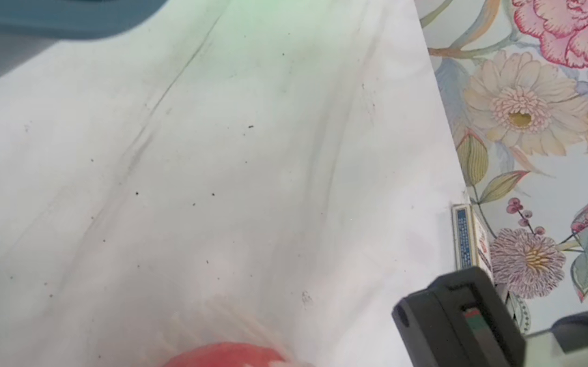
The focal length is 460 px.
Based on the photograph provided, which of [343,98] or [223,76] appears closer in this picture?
[223,76]

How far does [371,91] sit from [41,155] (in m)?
0.334

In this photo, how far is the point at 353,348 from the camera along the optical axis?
11.61 inches

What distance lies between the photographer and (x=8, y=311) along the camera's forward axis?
0.109 meters

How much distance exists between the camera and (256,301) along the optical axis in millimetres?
215

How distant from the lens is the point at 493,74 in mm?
705

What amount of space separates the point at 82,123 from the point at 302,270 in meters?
0.150

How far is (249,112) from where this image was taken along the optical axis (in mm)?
244

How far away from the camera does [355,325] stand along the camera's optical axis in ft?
0.996

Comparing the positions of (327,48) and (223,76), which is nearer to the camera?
(223,76)

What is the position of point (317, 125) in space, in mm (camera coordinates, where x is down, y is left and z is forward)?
(-35, -12, 315)

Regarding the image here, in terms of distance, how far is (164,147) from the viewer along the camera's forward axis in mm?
179

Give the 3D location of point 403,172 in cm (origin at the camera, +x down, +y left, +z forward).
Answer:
(-0.9, -9.0, 45.7)

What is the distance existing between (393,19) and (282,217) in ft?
1.160

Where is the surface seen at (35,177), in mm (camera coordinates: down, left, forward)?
(-2, 77, 124)

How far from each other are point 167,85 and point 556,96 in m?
0.617

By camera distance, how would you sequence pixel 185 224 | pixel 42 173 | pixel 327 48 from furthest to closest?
pixel 327 48
pixel 185 224
pixel 42 173

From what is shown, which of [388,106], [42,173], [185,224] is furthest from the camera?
[388,106]

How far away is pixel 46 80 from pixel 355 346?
0.768 ft

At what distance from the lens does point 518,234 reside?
731 millimetres

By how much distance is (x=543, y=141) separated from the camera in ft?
2.297

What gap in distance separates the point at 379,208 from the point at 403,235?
0.165 feet

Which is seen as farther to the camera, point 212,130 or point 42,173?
point 212,130
